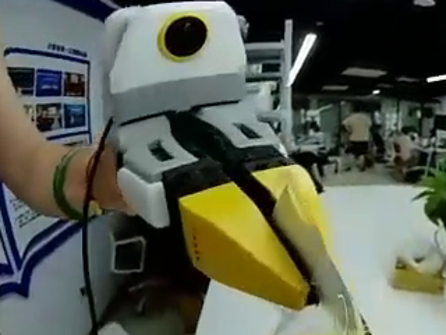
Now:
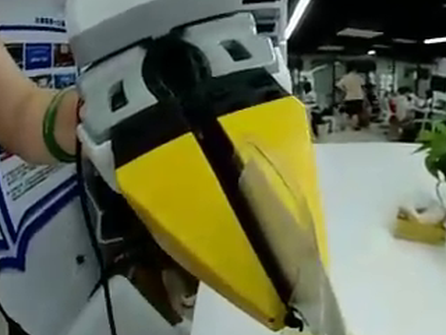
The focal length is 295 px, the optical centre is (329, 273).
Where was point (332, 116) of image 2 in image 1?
[338, 156]
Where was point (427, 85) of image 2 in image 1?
[430, 124]
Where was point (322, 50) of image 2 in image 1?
[328, 90]
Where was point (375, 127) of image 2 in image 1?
[380, 168]
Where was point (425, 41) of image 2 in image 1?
[428, 79]
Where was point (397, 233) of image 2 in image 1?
[396, 283]
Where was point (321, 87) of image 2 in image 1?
[327, 126]
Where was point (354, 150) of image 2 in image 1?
[357, 195]
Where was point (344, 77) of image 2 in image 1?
[350, 117]
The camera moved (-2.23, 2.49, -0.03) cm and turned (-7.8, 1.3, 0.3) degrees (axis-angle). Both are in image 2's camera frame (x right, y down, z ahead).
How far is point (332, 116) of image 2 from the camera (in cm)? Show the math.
Match in image 1: (338, 156)
Lens distortion: too large to triangulate
Estimated depth ≈ 536.4 cm
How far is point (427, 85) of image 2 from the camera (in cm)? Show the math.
Match in image 1: (430, 124)
Lens distortion: too large to triangulate
Estimated depth ≈ 489.1 cm
